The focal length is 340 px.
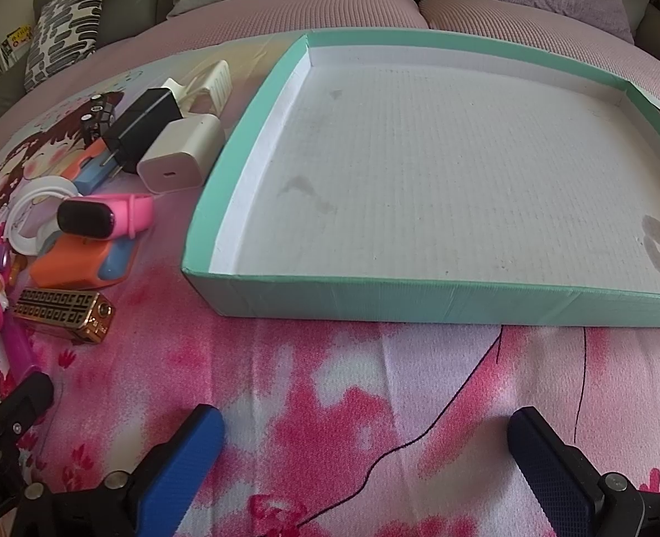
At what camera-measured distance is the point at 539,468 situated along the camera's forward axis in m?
0.068

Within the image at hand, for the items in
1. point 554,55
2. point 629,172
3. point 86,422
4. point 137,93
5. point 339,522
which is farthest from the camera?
point 137,93

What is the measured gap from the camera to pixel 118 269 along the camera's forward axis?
144 millimetres

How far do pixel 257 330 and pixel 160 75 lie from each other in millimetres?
349

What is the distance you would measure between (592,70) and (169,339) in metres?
0.355

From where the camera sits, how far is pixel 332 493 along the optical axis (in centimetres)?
8.6

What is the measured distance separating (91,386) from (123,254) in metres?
0.065

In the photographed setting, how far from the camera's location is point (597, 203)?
13.7cm

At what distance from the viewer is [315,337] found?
117 mm

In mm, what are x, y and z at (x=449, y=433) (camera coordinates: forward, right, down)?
(92, 37, 51)

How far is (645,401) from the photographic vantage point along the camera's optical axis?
0.269 ft

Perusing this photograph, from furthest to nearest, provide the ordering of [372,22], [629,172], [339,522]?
[372,22], [629,172], [339,522]

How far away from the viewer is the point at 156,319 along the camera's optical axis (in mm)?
129

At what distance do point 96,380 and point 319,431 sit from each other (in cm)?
10.0

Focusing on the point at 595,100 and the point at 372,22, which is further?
the point at 372,22

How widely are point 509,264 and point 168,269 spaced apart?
5.80 inches

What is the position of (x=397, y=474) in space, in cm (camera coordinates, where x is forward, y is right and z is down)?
(8.7, 1.9, 6.1)

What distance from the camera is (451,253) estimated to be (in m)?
0.128

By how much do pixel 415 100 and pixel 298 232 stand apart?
0.127 metres

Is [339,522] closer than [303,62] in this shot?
Yes

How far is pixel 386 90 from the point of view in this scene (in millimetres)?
208

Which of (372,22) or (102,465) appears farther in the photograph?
(372,22)

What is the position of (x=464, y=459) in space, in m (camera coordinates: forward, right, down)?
(0.086, 0.041, 0.058)
